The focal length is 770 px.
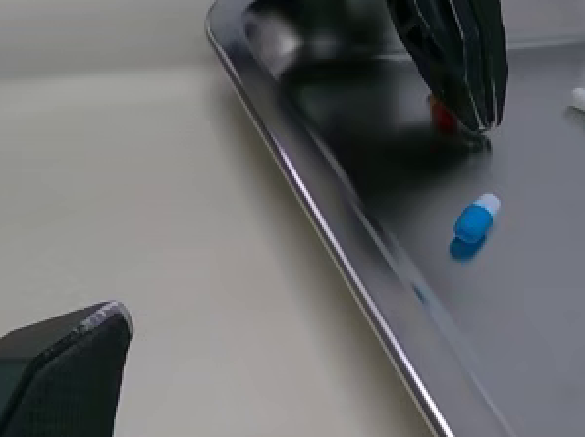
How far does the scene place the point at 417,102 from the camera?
26.9 cm

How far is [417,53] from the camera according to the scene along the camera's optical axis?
0.25 metres

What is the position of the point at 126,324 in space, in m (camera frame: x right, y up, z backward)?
(-0.022, -0.015, -0.105)

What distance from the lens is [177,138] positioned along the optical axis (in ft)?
0.82

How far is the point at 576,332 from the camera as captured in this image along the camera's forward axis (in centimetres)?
18.8

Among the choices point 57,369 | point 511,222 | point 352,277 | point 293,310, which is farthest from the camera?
point 511,222

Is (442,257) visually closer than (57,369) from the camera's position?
No

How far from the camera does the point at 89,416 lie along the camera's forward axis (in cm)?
8.6

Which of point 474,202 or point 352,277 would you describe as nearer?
point 352,277

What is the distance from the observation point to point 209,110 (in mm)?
262

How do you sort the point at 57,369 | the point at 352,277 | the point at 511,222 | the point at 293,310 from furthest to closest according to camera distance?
the point at 511,222 > the point at 293,310 > the point at 352,277 > the point at 57,369

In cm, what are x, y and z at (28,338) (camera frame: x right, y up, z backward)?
(-2.9, -1.3, -8.5)

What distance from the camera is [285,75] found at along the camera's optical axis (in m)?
0.28

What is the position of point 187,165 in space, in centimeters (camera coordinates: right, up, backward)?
(-3.2, 1.6, -23.8)

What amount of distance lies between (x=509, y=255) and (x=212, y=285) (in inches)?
3.20

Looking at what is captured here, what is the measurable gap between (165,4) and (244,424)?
0.21m

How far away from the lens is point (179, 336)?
183 mm

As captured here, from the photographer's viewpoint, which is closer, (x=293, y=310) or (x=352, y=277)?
(x=352, y=277)

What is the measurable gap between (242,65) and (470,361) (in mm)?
111

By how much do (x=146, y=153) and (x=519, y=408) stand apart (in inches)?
5.37

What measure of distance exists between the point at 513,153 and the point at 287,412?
0.13 meters

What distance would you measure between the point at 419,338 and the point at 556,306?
0.06m

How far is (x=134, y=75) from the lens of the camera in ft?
0.92
